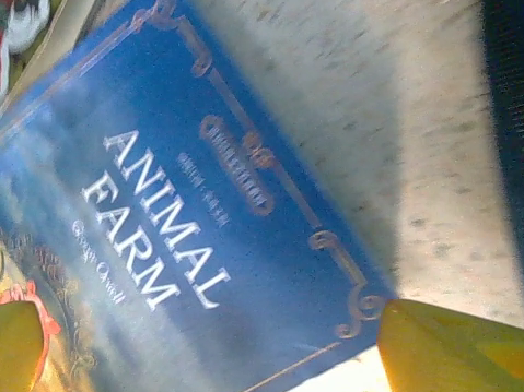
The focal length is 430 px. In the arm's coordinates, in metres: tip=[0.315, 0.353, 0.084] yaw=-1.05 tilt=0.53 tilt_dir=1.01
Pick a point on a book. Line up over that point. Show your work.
Book: pixel (137, 200)
Spot straight below the gripper: (250, 265)
Offset right in the picture ≈ -0.043 m
Offset up in the picture ≈ 0.021 m
Picture right, in the arm's axes = (cos(yaw), sin(yaw)) = (cos(-1.05), sin(-1.05)) = (0.498, -0.867)
Picture up, in the arm's axes = (-sin(yaw), cos(yaw)) = (0.867, 0.498)
Move = offset right × picture right + offset up × picture up = -0.043 × (0.498, -0.867) + 0.021 × (0.867, 0.498) = (-0.003, 0.048) m
Target = tip + move = (0.315, 0.353) + (-0.003, 0.048) = (0.312, 0.401) m
Distance to move = √((-0.003)² + 0.048²) = 0.048 m
Already lined up (within 0.02 m)? 0.048 ≥ 0.02, so no
